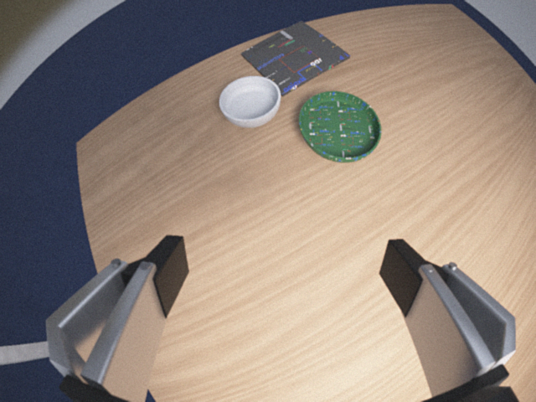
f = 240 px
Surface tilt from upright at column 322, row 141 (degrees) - 90 deg
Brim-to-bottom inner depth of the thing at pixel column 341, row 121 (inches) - 0.8 inches
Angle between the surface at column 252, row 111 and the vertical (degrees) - 90 deg
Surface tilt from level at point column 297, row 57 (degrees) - 9 deg
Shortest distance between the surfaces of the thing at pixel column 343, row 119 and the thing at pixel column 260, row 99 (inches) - 1.4 inches
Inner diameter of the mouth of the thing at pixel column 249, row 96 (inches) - 3.8 inches
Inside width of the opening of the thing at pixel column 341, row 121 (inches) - 5.2 inches
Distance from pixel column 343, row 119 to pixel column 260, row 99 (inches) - 6.0 inches
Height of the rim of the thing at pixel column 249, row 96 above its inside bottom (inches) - 1.1 inches
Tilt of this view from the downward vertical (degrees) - 18 deg
